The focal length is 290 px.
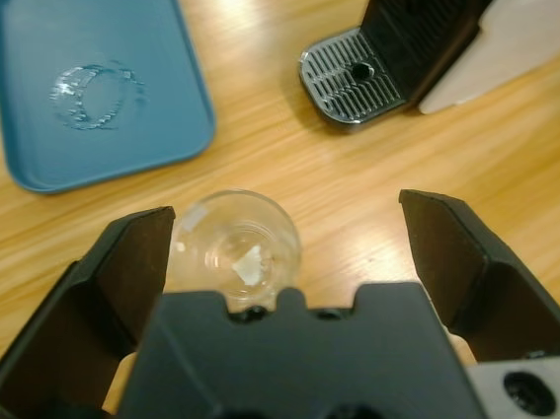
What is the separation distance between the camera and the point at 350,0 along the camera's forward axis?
31.4 cm

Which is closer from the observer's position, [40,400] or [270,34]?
[40,400]

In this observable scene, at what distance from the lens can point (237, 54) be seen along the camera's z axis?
0.287 meters

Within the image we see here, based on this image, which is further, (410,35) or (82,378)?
(410,35)

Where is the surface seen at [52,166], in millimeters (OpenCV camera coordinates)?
(-187, -36, 245)

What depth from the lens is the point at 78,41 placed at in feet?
0.903

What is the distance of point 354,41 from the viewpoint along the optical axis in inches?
10.69

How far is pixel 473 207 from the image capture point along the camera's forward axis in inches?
10.57

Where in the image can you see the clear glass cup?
(238,244)

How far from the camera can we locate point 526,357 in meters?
0.061

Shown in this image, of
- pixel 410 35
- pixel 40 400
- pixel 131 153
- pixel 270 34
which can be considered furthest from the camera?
pixel 270 34

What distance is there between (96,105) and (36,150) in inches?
2.40

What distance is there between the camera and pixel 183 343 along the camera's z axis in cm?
4.5

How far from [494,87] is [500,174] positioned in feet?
0.297

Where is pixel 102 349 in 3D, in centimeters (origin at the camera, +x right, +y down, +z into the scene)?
(-4.8, 3.8, 7.6)

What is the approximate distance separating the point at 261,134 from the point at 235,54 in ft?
0.276

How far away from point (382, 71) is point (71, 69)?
10.82 inches

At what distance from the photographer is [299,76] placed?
0.868 ft
